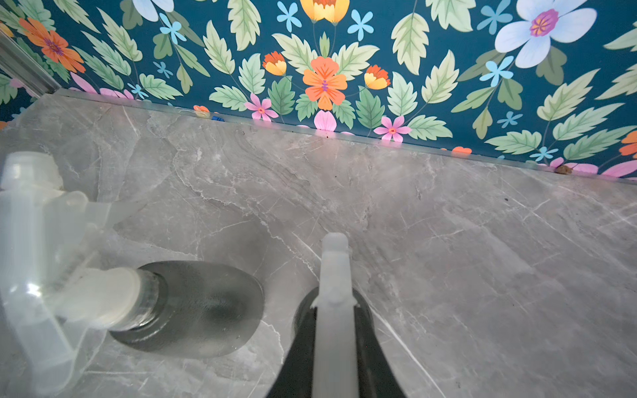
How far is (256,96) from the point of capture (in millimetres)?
400

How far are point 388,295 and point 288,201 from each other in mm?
182

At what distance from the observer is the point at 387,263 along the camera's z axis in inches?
11.58

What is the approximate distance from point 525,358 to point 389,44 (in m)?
0.380

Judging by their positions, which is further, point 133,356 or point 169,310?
point 133,356

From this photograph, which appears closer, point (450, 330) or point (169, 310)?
point (169, 310)

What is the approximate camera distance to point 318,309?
8.9cm

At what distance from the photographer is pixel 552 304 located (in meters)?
0.272

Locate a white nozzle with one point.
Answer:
[334,262]

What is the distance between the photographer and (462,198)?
13.66 inches

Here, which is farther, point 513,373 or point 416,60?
point 416,60

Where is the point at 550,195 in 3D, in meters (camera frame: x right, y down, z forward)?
(0.351, 0.003, 0.353)

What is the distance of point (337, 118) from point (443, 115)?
6.76 inches

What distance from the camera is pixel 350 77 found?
0.337 meters

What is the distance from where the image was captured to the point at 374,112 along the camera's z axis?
0.375m

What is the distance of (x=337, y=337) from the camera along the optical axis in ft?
0.249

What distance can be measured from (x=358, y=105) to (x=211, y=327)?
33.9 centimetres

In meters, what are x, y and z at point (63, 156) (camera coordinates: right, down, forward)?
(-0.442, -0.058, 0.372)
